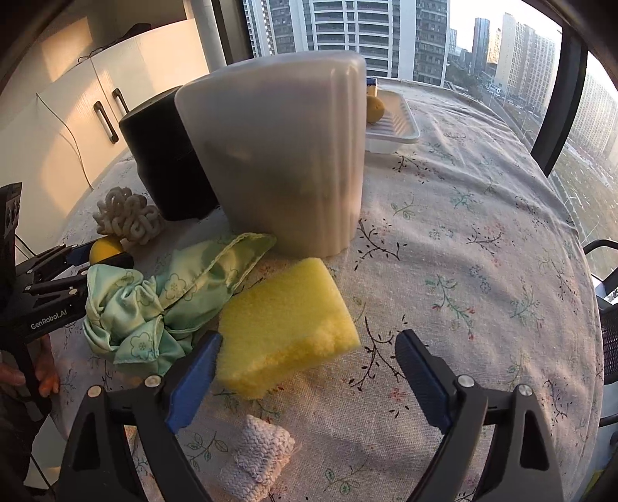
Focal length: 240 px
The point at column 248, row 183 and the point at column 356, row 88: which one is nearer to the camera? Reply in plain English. The point at column 356, row 88, I think.
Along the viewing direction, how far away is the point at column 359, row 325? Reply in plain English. I'd say 5.4 inches.
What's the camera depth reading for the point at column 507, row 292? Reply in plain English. Approximately 5.3 inches.
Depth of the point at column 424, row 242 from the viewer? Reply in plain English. It's 6.5 inches away.
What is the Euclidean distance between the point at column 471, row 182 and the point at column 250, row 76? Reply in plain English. Straight line: 9.2 inches.
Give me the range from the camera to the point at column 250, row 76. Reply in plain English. It's roughly 3.1 inches from the lens.
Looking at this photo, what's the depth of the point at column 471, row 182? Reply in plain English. Approximately 7.8 inches.
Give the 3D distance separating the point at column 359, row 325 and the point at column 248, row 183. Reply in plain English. Just about 4.2 inches.
